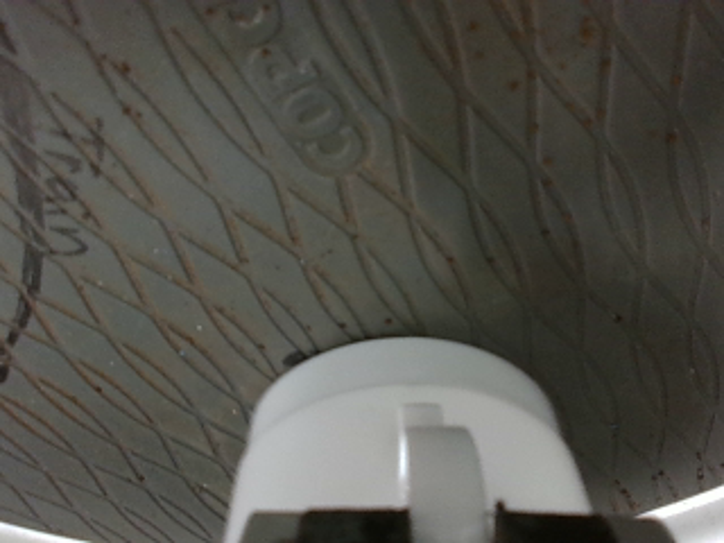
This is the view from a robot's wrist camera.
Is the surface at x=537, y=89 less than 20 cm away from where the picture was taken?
yes

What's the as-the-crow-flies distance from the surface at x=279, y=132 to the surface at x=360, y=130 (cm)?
1.2 cm

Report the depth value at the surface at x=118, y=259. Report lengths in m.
0.114 m

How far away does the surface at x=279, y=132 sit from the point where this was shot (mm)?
98 mm

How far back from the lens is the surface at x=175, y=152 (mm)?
100 mm

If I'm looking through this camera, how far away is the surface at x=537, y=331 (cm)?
12.6 cm

